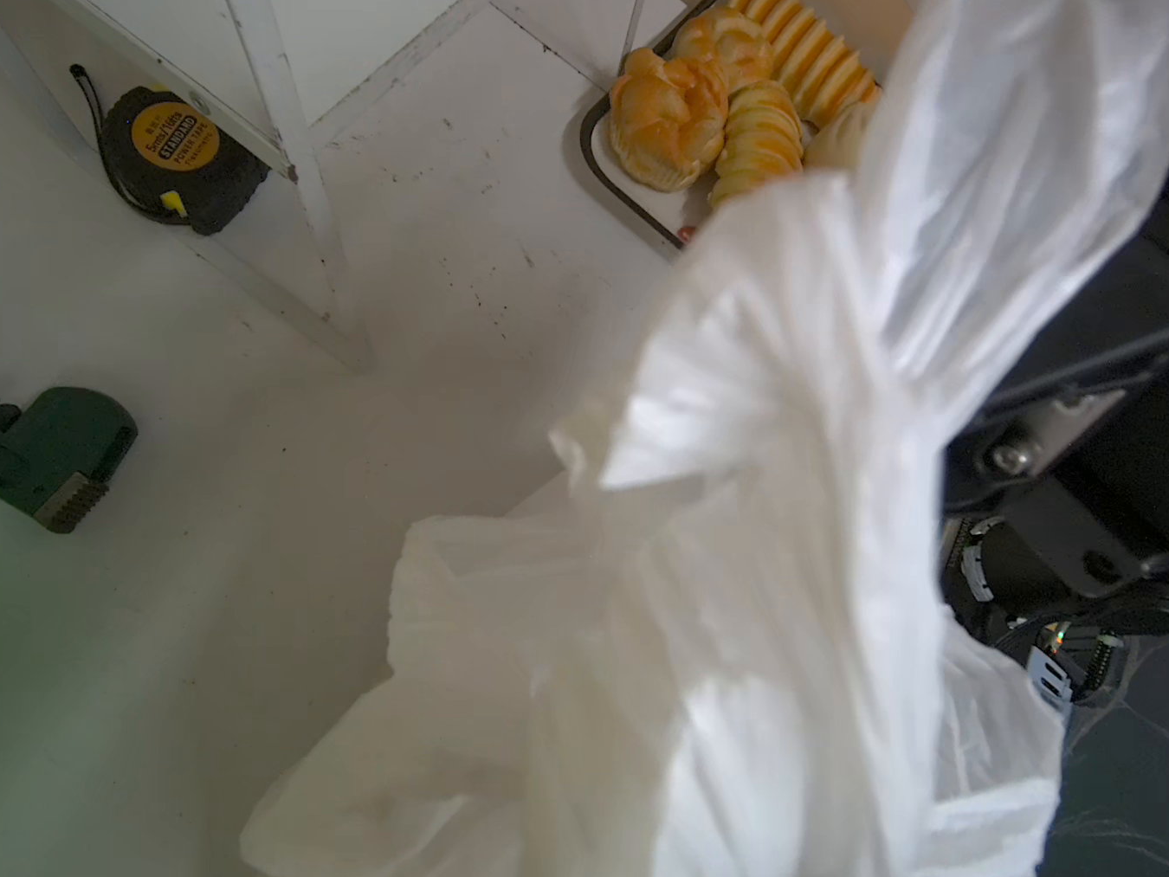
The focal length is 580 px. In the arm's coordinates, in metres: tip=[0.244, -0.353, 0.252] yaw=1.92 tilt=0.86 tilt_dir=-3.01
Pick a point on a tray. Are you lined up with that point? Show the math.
Tray: at (667, 212)
Spot straight below the gripper: (499, 730)
Gap right in the image ≈ 0.100 m
Gap up in the image ≈ 0.322 m
Image right, in the arm's axes = (cos(yaw), sin(yaw)) = (cos(1.92), sin(1.92)) = (-0.342, 0.940)
Image up, in the arm's axes = (-sin(yaw), cos(yaw)) = (-0.940, -0.342)
Move = gap right · image right + gap up · image up = 0.100 · (-0.342, 0.940) + 0.322 · (-0.940, -0.342) = (-0.337, -0.016) m
New position = tip + move = (0.244, -0.353) + (-0.337, -0.016) = (-0.093, -0.369) m
Distance to move = √((-0.337)² + (-0.016)²) = 0.337 m
Lined up (within 0.02 m)? 0.337 ≥ 0.02, so no
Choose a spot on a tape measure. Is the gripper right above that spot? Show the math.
Tape measure: at (182, 172)
Spot straight below the gripper: (499, 730)
Gap right in the image ≈ -0.190 m
Gap up in the image ≈ 0.268 m
Image right, in the arm's axes = (cos(yaw), sin(yaw)) = (cos(1.92), sin(1.92)) = (-0.342, 0.940)
Image up, in the arm's axes = (-sin(yaw), cos(yaw)) = (-0.940, -0.342)
Move = gap right · image right + gap up · image up = -0.190 · (-0.342, 0.940) + 0.268 · (-0.940, -0.342) = (-0.187, -0.270) m
New position = tip + move = (0.244, -0.353) + (-0.187, -0.270) = (0.057, -0.623) m
Distance to move = √((-0.187)² + (-0.270)²) = 0.328 m
Lined up (within 0.02 m)? 0.328 ≥ 0.02, so no
